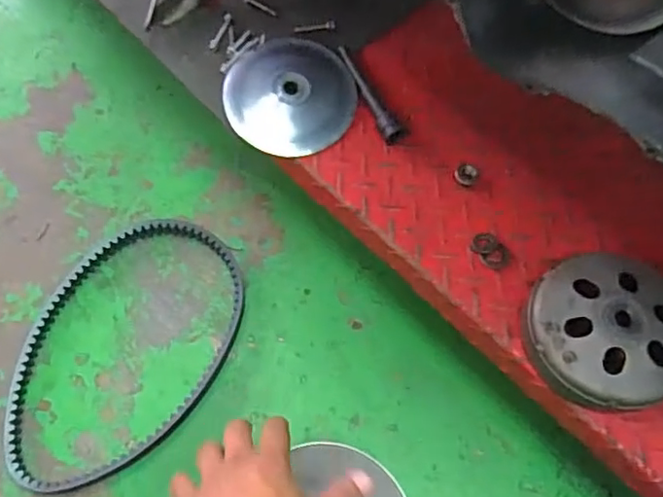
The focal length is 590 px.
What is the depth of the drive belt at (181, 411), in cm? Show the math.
Endpoints: (201, 225), (34, 492)
Actual span ≈ 35.9 cm
Span in the image = √((201 - 34)² + (492 - 225)²) = 315 px
Distance from the camera = focal length · actual span / span in the image = 590 · 35.9 / 315 = 67.2 cm
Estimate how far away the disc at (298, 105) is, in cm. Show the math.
Endpoints: (221, 96), (358, 96)
Actual span ≈ 14.2 cm
Span in the image = 358 - 221 = 137 px
Distance from the camera = focal length · actual span / span in the image = 590 · 14.2 / 137 = 61.2 cm
